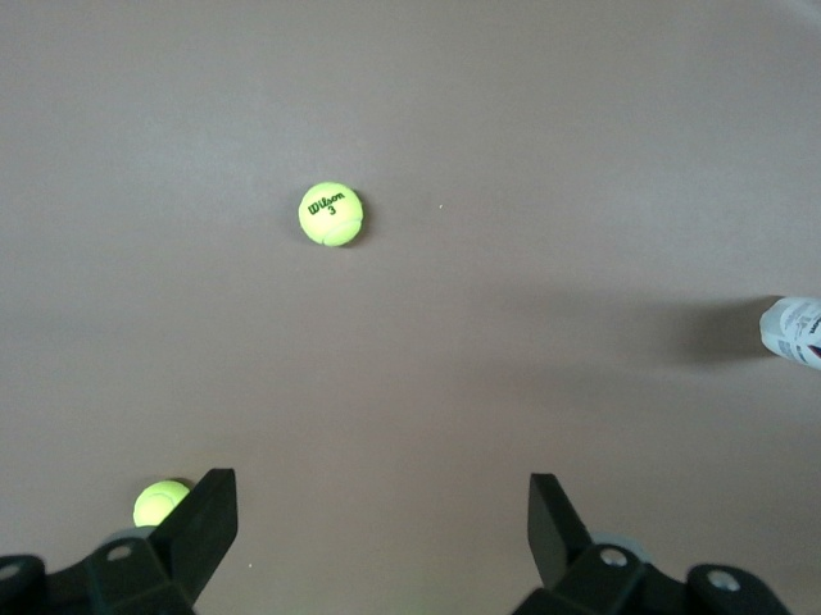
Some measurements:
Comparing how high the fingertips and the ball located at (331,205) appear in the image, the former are lower.
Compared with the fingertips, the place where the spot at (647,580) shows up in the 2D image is lower.
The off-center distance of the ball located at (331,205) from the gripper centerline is 7.8 centimetres to the left.
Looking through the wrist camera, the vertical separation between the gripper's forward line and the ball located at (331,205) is 14.4 centimetres up.
